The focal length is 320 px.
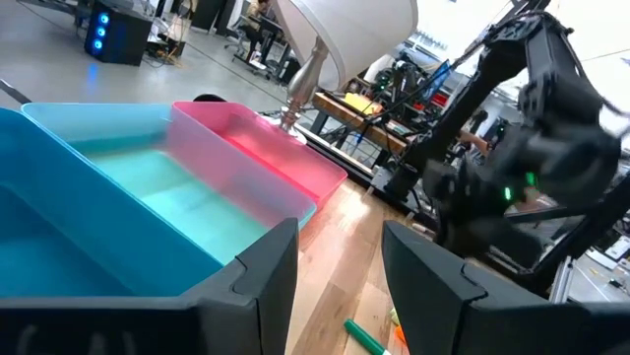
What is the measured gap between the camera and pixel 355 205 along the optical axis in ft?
2.099

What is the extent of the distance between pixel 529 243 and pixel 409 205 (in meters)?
0.413

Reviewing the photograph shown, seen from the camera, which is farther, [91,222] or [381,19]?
[381,19]

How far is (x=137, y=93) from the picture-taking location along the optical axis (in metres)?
2.744

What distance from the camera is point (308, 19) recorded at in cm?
50.3

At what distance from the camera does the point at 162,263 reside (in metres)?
0.241

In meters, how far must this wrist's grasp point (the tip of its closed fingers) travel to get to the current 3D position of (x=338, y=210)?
0.470

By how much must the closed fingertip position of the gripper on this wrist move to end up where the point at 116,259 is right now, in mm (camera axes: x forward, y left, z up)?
(145, 171, -45)

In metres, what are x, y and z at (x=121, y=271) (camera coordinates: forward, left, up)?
(0.254, 0.157, -0.073)

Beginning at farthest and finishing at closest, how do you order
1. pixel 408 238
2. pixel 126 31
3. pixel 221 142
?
pixel 126 31, pixel 221 142, pixel 408 238

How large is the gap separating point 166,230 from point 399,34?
1.783ft

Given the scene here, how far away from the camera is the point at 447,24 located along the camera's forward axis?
3.853 meters

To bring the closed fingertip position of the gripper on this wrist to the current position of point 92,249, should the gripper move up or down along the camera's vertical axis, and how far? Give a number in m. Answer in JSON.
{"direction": "down", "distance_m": 0.038}

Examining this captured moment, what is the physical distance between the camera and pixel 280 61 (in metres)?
4.753

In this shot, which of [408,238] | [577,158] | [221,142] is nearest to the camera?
[408,238]

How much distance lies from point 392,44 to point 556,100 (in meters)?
0.334

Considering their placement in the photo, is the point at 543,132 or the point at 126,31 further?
the point at 126,31

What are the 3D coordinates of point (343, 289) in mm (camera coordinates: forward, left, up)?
(387, -32, -132)

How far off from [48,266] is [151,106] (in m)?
0.234

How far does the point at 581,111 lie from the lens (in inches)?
13.38

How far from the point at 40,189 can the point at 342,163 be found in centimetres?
61.3

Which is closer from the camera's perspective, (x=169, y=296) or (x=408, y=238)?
(x=408, y=238)

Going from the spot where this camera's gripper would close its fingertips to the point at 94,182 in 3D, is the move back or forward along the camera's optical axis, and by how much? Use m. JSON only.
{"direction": "forward", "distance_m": 0.137}

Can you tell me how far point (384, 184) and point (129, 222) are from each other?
613mm

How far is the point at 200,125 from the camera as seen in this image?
425 millimetres

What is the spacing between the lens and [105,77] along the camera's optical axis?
2.712 m

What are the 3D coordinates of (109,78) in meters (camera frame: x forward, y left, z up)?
(2.725, 1.784, 0.878)
